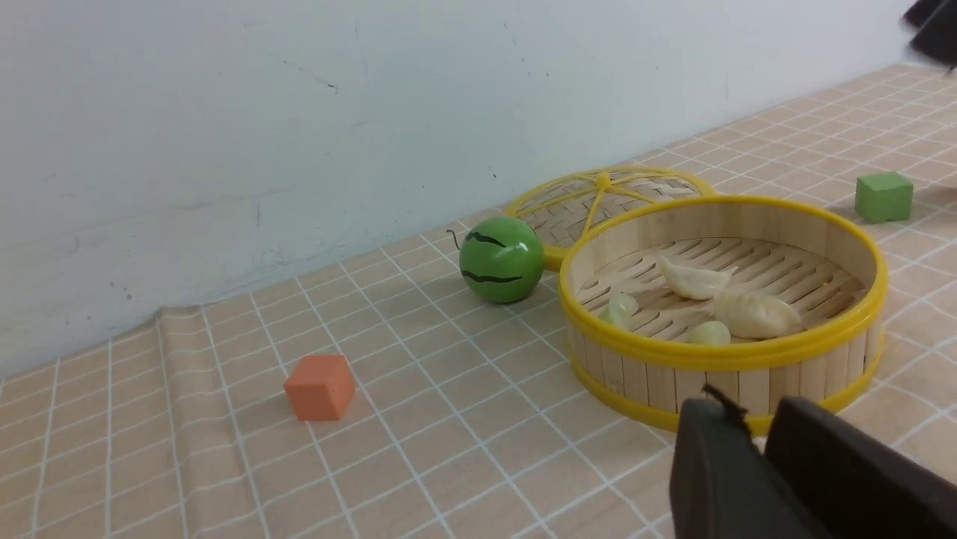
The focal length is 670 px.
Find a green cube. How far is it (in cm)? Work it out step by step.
Location: (885, 189)
Edge pixels: (881, 173), (886, 221)
Size in the image = sqrt((886 - 881)^2 + (221 - 173)^2) = 48 px
True size ≈ 4.4 cm
Distance = focal length * true size / size in the image = 670 * 4.4 / 48 = 61.4 cm
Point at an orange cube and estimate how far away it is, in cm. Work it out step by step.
Location: (320, 384)
Edge pixels: (284, 388), (356, 388)
Size in the image = 356 - 284 = 72 px
True size ≈ 5.4 cm
Distance = focal length * true size / size in the image = 670 * 5.4 / 72 = 50.3 cm
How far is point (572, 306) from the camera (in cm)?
46.5
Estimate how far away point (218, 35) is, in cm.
62.2
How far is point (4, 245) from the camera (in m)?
0.616
